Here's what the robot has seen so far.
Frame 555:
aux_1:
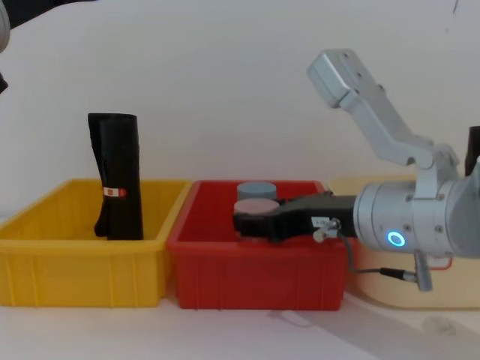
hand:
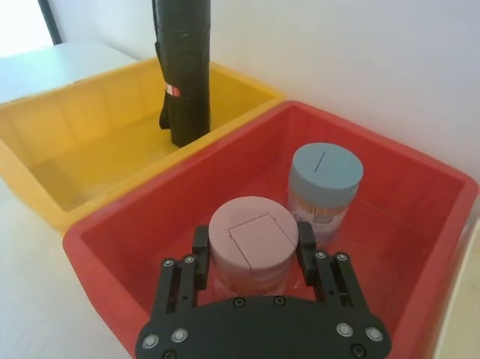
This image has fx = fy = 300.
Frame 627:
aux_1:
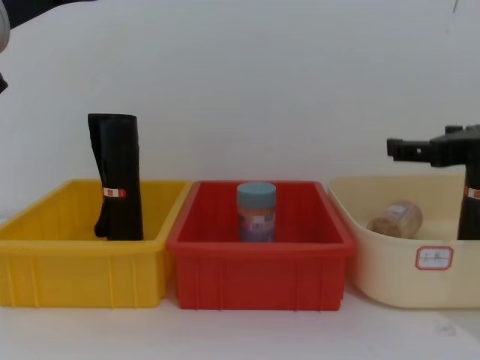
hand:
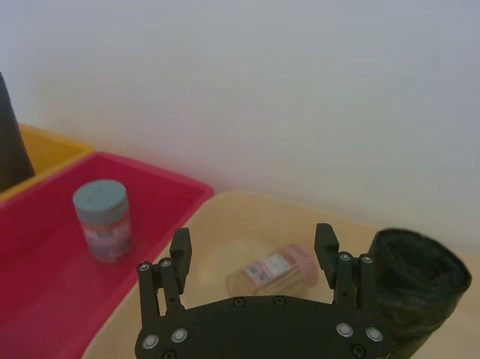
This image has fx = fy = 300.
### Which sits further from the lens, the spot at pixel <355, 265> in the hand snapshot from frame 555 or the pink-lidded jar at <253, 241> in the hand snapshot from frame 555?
the spot at pixel <355, 265> in the hand snapshot from frame 555

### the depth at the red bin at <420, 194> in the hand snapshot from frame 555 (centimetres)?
24.5 centimetres

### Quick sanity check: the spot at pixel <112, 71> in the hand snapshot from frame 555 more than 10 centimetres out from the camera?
yes

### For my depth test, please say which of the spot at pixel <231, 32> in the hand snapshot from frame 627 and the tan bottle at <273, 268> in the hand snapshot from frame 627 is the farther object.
the spot at pixel <231, 32> in the hand snapshot from frame 627

